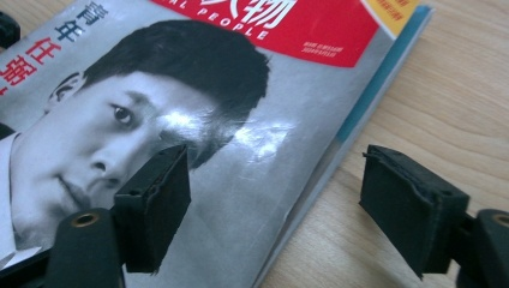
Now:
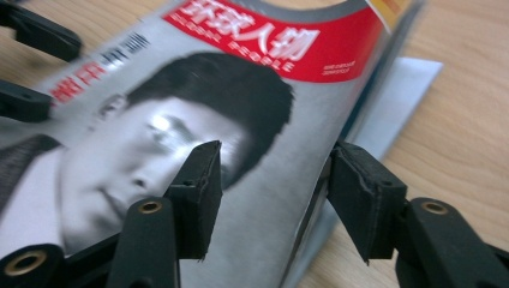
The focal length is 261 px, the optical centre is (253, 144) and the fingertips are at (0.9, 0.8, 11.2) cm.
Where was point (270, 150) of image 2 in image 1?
[244, 125]
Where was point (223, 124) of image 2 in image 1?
[192, 96]
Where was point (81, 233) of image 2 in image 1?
[33, 224]
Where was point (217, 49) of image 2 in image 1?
[183, 16]
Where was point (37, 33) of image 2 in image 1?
out of view
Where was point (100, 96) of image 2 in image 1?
[55, 75]
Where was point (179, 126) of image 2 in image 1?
[143, 102]
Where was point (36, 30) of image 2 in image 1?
out of view
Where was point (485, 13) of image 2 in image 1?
out of view
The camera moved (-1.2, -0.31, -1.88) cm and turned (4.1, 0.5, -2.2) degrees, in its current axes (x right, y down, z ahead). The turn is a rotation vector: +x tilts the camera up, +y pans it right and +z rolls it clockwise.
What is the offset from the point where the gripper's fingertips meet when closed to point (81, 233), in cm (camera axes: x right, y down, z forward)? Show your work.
Same point in image 1: (33, 224)
Lens distortion: small
Corrected for the turn = (33, 224) rotated by (-4.1, -0.5, 2.2) degrees = (20, 237)
Shift in x = 20 − 81 = -61 px
Pixels from centre = 20 − 253 = -233 px
Depth = (focal length × move right − pixels from centre × move ahead) / shift = (261 × (-1.2) − (-233) × (-1.88)) / (-61) = (-313.2 − 438.04) / (-61) = -751.24 / (-61) = 12.3 cm
Right of the camera = (x − centre x) × depth / focal length = (81 − 253) × 12.3 / 261 = -8.1 cm
Down from the camera = (y − centre y) × depth / focal length = (233 − 144) × 12.3 / 261 = 4.2 cm
From the fingertips = (right, down, depth) − fingertips = (-8.1, 4.2, 12.3) − (0.9, 0.8, 11.2) = (-9.0, 3.4, 1.1) cm
Would the fingertips close on that exact spot? no
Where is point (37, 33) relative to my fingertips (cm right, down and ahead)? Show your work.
Same point in image 1: out of view, so can't triangulate
Depth ≈ 17.5 cm
Right of the camera ≈ -14.6 cm
Down from the camera ≈ -7.6 cm
From the fingertips = (right, down, depth) − fingertips = (-14.6, -7.6, 17.5) − (0.9, 0.8, 11.2) = (-15.5, -8.4, 6.3) cm
Would the fingertips close on that exact spot? no
